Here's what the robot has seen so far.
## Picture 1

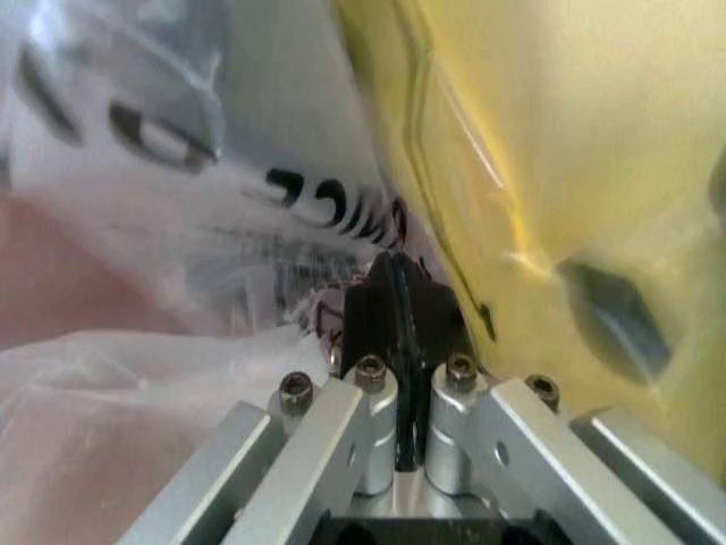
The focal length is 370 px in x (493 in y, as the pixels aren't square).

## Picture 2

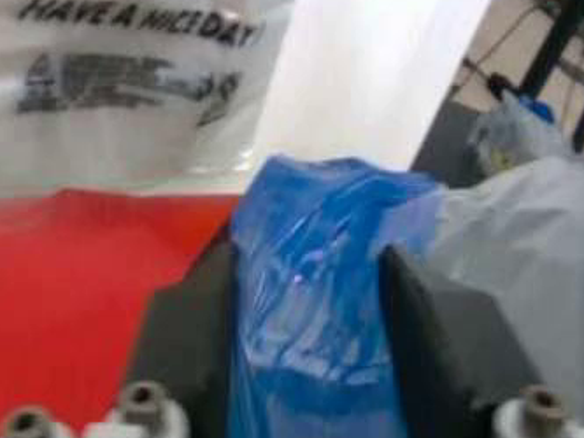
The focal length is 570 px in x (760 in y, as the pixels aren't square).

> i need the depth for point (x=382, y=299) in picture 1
About 115 millimeters from the camera.
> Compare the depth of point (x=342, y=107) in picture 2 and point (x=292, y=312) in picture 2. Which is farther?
Point (x=342, y=107) in picture 2 is farther.
